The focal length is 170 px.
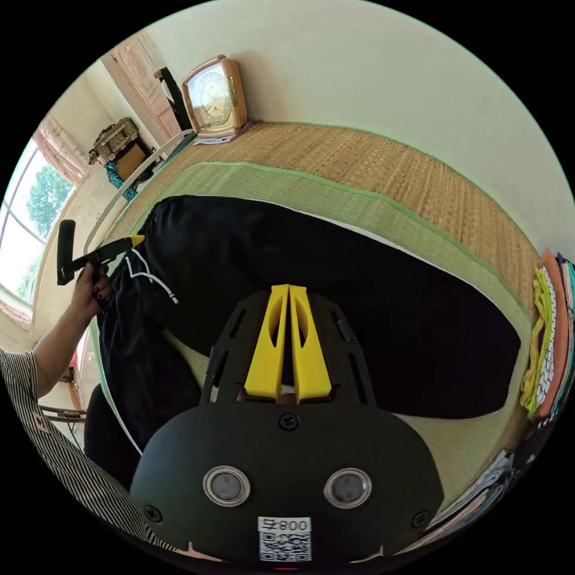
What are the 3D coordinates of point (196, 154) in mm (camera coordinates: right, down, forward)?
(-376, -553, 474)

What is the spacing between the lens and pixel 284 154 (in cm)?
32.9

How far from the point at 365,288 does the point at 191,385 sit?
10.73 inches

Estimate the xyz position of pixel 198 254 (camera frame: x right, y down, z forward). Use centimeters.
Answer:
(-16.0, -6.6, 26.6)

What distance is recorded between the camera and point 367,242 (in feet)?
0.68

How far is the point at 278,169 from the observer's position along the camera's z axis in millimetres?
311

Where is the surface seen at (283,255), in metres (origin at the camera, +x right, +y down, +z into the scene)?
(-0.010, -0.050, 0.225)

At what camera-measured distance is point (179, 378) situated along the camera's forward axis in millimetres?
203

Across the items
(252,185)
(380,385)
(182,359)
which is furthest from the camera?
(252,185)

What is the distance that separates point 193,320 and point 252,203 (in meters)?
0.22

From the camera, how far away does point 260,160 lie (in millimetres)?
341

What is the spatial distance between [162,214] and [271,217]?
1.048 ft

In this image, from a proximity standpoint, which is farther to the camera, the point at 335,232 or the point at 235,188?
the point at 235,188

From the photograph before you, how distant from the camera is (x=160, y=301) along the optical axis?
0.25 meters

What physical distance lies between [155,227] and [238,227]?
269 millimetres

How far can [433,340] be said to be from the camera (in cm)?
15.9

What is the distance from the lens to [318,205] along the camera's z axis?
0.26m

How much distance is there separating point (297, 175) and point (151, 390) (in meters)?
0.48

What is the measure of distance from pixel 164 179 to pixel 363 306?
0.81 meters

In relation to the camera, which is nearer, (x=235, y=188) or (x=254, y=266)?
(x=254, y=266)

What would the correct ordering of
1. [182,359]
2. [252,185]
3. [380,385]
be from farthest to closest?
[252,185] > [182,359] > [380,385]

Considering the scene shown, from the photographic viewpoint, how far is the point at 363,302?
0.614ft
